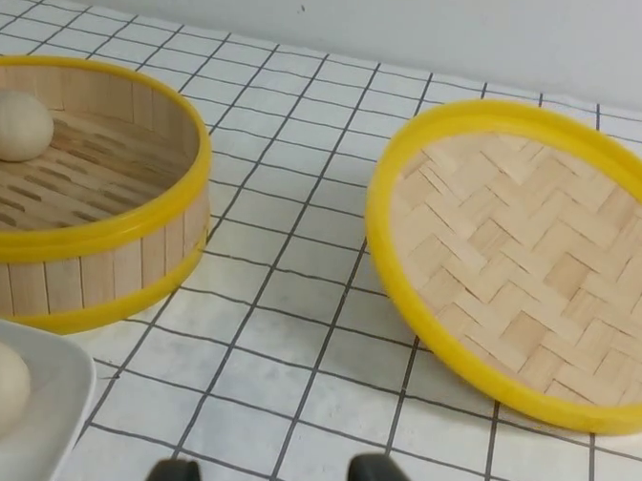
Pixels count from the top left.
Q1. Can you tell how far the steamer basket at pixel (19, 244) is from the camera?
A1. The camera is 0.43 meters from the steamer basket at pixel (19, 244).

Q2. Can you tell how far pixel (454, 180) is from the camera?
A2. The camera is 0.52 meters from pixel (454, 180).

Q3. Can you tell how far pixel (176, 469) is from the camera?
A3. The camera is 0.11 meters from pixel (176, 469).

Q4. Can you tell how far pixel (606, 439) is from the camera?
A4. The camera is 0.45 meters from pixel (606, 439).

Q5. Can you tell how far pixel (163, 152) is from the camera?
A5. The camera is 0.56 meters from pixel (163, 152).

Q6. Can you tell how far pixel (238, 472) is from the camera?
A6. The camera is 0.40 meters from pixel (238, 472).

